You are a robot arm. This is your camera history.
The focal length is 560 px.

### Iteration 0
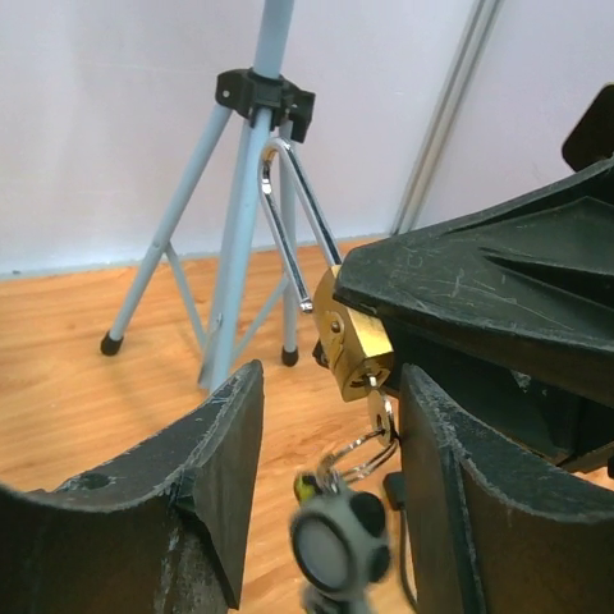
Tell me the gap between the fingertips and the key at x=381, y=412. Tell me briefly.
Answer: Distance is 2.1 centimeters.

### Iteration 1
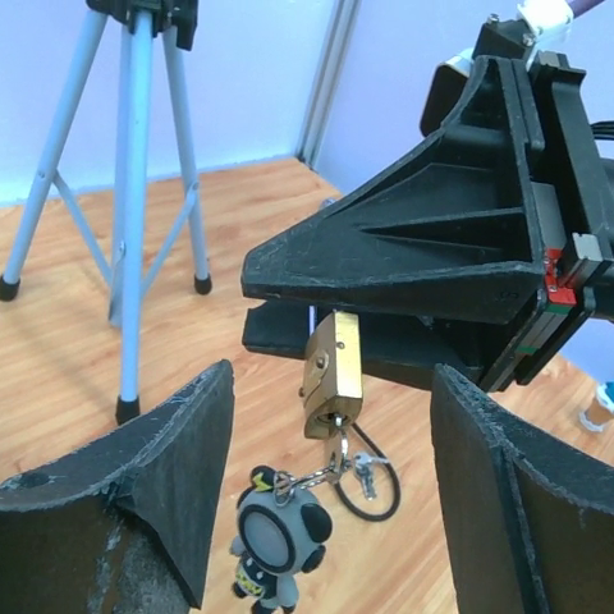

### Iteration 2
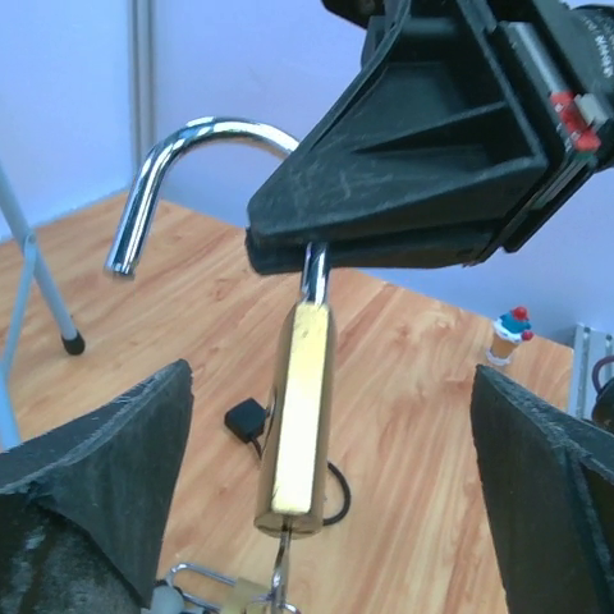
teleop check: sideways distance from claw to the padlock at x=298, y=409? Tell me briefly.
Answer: I'd say 0.7 centimeters left.
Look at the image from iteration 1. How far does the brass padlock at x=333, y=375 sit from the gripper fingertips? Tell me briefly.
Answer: Looks like 0.7 centimeters.
